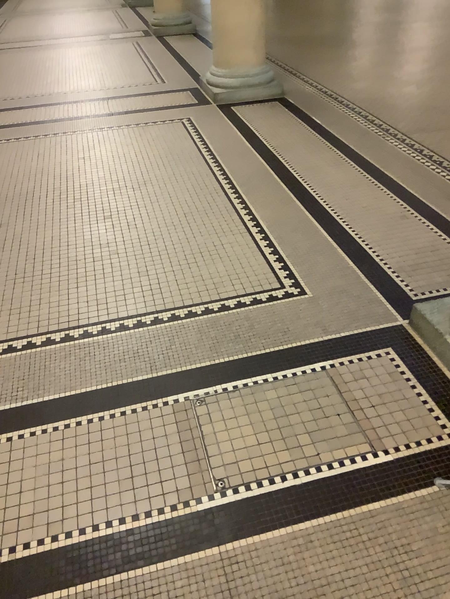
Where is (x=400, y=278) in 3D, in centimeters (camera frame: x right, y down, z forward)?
(87, -7, 243)

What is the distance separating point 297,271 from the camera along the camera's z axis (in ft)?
8.30

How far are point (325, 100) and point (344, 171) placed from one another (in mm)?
1774

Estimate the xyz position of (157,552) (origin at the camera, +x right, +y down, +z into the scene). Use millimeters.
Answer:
(-191, 740, 1415)

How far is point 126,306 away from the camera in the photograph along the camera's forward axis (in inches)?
93.2

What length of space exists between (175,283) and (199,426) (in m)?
0.91

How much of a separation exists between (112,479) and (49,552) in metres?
0.27

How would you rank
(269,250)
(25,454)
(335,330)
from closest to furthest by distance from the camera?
(25,454) → (335,330) → (269,250)

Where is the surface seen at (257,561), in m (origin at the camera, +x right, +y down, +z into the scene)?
(0.09, 0.75, 1.39)

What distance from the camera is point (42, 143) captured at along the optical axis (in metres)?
4.25

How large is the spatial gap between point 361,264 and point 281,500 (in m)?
1.41

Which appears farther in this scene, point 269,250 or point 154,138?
point 154,138

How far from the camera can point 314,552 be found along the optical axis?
1400 mm

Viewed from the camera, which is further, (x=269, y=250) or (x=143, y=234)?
(x=143, y=234)

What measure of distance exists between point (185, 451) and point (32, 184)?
2602mm

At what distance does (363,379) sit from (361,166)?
2.13 m

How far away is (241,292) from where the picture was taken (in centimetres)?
242

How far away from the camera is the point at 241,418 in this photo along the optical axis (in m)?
1.80

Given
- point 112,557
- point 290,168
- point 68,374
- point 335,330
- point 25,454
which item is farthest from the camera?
point 290,168

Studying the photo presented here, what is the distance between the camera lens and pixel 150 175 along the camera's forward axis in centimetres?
361

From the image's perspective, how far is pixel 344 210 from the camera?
3043 mm

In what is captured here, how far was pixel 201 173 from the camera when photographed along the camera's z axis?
3594 millimetres

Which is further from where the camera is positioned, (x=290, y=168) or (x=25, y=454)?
(x=290, y=168)
